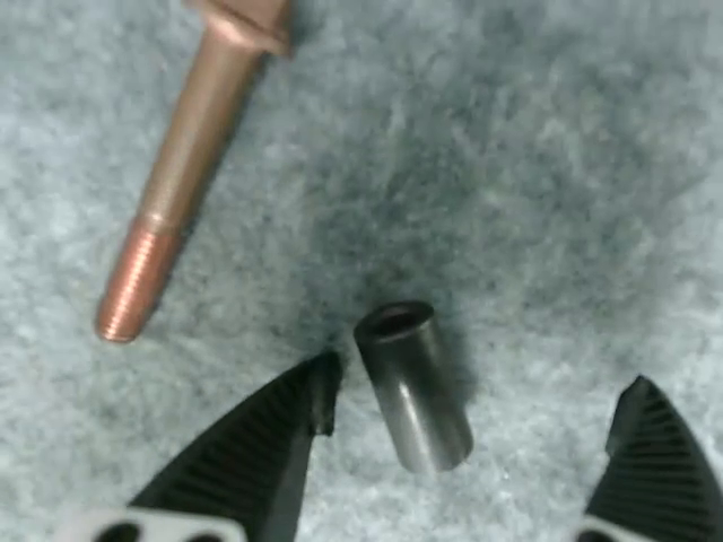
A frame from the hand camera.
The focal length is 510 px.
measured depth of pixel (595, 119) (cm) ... 9.6
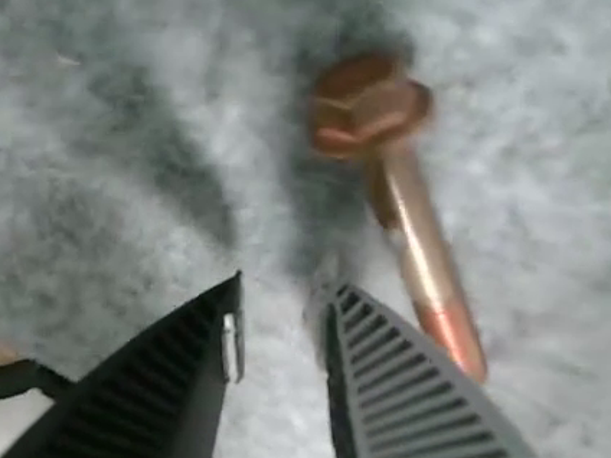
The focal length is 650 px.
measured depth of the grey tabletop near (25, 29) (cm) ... 10.8
